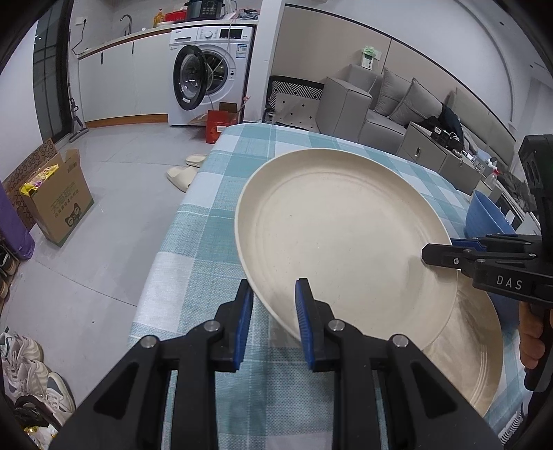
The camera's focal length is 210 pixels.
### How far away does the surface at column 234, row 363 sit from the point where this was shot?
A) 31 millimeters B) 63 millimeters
B) 63 millimeters

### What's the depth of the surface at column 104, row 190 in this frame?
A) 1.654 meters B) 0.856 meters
B) 0.856 meters

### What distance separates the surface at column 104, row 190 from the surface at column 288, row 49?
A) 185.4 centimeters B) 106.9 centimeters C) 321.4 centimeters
A) 185.4 centimeters

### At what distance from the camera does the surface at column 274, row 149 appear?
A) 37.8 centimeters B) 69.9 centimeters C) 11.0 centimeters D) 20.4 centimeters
A) 37.8 centimeters

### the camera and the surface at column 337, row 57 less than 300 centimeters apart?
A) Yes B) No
A) Yes

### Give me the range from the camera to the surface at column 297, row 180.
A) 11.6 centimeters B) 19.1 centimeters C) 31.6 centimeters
B) 19.1 centimeters

